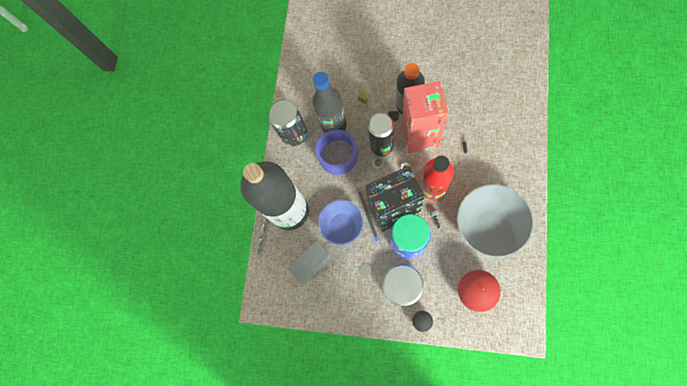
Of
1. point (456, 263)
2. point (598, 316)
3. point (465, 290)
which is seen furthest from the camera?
point (598, 316)

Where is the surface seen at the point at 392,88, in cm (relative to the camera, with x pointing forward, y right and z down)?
(115.4, 11.5, -24.8)

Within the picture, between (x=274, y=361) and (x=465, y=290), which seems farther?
(x=274, y=361)

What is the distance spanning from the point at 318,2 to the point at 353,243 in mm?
619

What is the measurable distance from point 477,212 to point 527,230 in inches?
4.27

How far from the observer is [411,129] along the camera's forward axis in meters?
0.971

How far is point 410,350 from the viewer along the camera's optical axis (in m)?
1.583

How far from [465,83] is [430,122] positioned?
24.8 centimetres

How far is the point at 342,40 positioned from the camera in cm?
119.8

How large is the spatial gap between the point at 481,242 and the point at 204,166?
1134mm

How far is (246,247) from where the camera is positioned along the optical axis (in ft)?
5.634

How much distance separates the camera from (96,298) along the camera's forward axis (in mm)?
1723

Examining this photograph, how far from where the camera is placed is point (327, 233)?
1.067 metres

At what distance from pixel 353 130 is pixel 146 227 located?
1008 millimetres

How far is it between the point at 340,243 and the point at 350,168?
0.569ft

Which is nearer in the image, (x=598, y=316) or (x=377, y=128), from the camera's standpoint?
(x=377, y=128)

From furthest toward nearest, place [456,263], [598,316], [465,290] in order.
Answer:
1. [598,316]
2. [456,263]
3. [465,290]

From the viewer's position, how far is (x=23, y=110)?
1.939m

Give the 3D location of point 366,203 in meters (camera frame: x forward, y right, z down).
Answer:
(1.091, 0.051, 0.023)

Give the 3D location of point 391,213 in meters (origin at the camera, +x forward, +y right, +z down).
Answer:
(0.922, 0.091, 0.038)

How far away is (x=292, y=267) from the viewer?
3.336ft

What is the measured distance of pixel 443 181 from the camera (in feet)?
3.107
